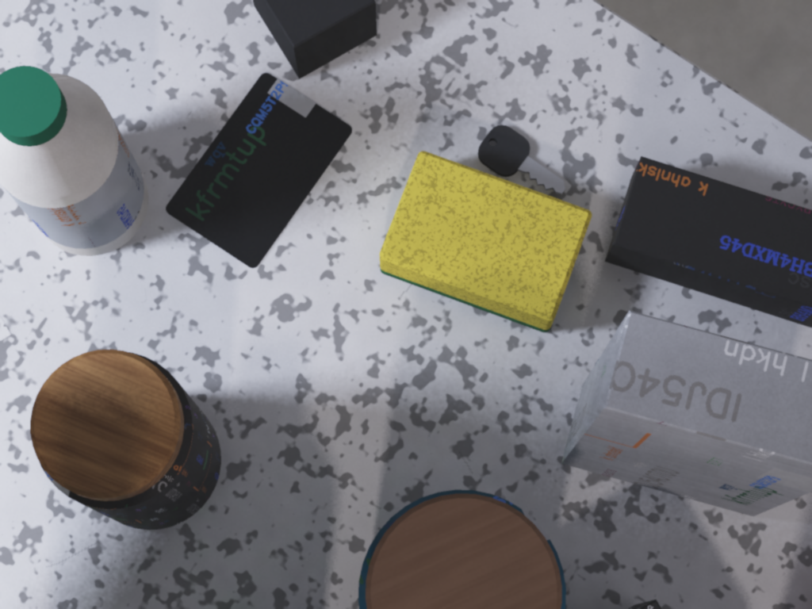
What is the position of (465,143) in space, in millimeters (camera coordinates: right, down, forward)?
(29, -79, 830)

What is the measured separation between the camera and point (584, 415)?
2.371ft

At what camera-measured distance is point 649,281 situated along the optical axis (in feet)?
2.677

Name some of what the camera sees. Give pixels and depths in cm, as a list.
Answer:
- card (258,170): 82.7 cm
- jar (125,439): 66.5 cm

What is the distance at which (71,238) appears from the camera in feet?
2.573

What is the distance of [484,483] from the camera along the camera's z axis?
79.6cm

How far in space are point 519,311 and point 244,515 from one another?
0.160 meters

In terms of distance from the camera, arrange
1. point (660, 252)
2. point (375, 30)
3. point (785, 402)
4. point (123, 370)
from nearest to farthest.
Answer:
point (785, 402) < point (123, 370) < point (660, 252) < point (375, 30)

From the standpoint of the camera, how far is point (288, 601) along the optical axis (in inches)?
30.89

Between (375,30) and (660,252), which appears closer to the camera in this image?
(660,252)

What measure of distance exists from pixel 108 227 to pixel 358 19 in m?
0.154

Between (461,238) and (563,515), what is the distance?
0.138 meters

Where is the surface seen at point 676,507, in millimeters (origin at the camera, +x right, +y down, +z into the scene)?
(127, 95, 793)

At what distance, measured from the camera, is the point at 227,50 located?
840mm

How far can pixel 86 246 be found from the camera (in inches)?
31.47

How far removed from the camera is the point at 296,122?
832mm

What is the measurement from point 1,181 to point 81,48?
144 millimetres

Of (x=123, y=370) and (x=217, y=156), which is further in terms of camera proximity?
(x=217, y=156)
